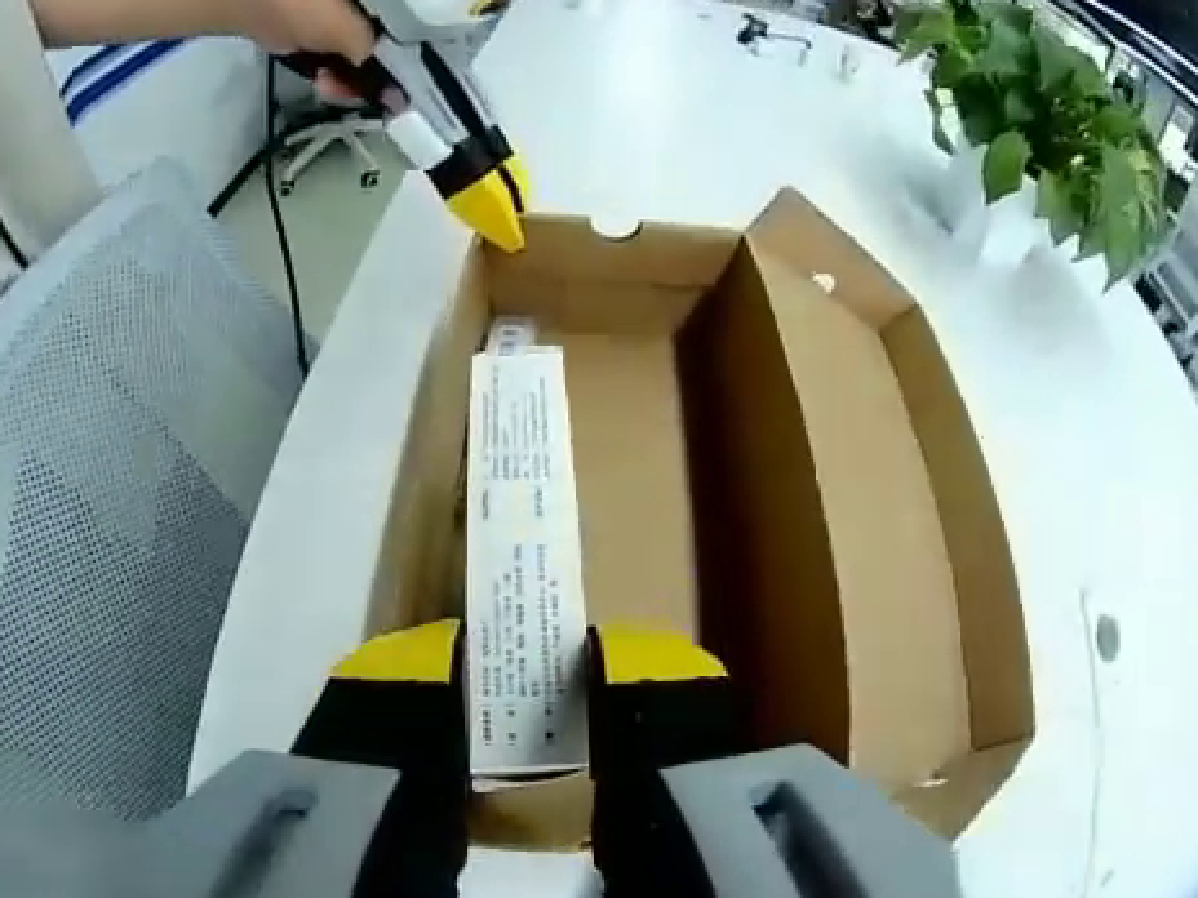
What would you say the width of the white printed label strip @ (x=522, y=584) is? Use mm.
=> 25 millimeters
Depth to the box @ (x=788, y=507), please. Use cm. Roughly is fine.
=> 21 centimeters
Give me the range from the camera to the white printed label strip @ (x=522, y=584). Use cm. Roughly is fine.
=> 12 centimeters
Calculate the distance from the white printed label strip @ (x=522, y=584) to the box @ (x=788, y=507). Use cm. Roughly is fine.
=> 15 centimeters
